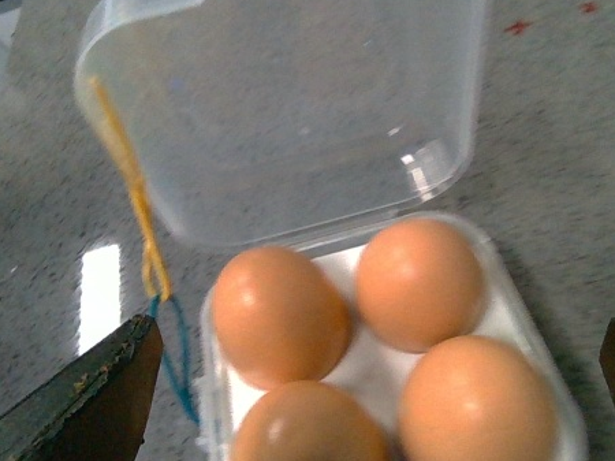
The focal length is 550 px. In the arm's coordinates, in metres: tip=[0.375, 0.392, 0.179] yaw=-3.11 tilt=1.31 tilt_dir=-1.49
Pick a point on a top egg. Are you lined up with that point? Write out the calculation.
Top egg: at (418, 271)
Where the gripper would land if it went straight down: (392, 453)
Offset right in the picture ≈ 0.012 m
Offset up in the picture ≈ 0.045 m
Picture right, in the arm's axes = (cos(yaw), sin(yaw)) = (cos(-3.11), sin(-3.11)) = (-1.000, -0.032)
Picture up, in the arm's axes = (-sin(yaw), cos(yaw)) = (0.032, -1.000)
Move = offset right * picture right + offset up * picture up = 0.012 * (-1.000, -0.032) + 0.045 * (0.032, -1.000) = (-0.011, -0.045) m
New position = tip + move = (0.375, 0.392) + (-0.011, -0.045) = (0.364, 0.347) m
Length of the move = sqrt((-0.011)^2 + (-0.045)^2) = 0.046 m
Lined up (within 0.02 m)? 0.046 >= 0.02, so no
